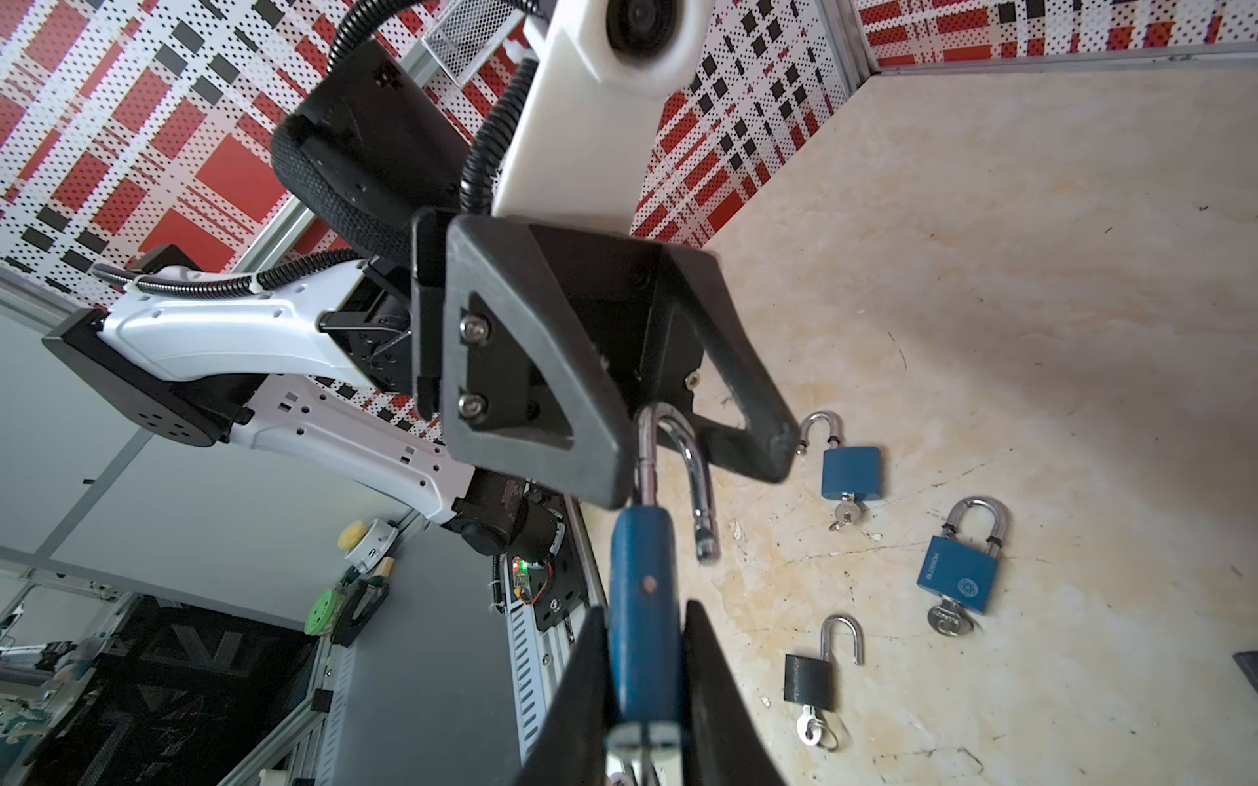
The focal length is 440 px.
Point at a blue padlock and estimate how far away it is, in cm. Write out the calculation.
Location: (849, 465)
Endpoints: (822, 472), (877, 447)
Apparent span = √((877 − 822)² + (472 − 447)²) = 60 px
Physical span ≈ 4.7 cm
Depth = focal length × physical span / apparent span = 440 × 4.7 / 60 = 34.5 cm
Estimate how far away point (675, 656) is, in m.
0.074
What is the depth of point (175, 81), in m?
0.488
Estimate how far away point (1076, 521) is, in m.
0.275
